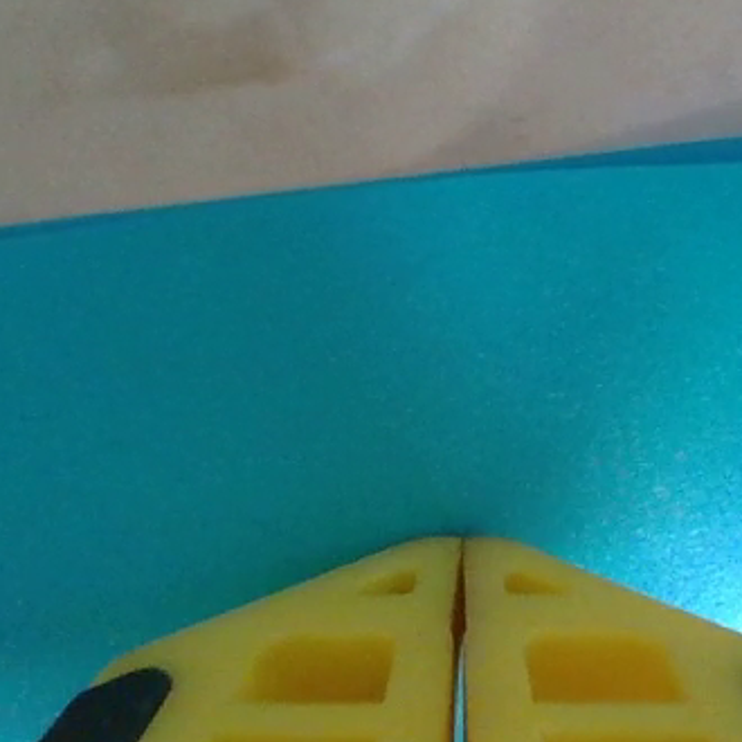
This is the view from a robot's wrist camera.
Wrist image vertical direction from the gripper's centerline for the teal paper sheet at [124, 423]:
Up.
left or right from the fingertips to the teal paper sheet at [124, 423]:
Left.
